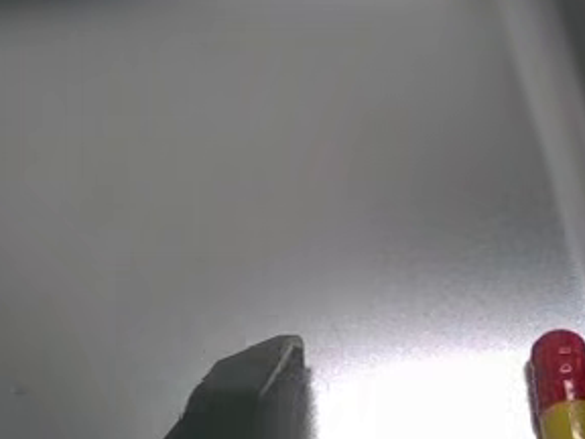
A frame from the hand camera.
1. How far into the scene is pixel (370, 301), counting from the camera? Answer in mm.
I'd estimate 114 mm.
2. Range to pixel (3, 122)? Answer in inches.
Pixel (3, 122) sits about 5.6 in away.
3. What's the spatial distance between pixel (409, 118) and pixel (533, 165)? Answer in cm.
Just about 2.2 cm.
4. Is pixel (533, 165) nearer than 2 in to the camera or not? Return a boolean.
False
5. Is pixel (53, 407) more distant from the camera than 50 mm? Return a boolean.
True
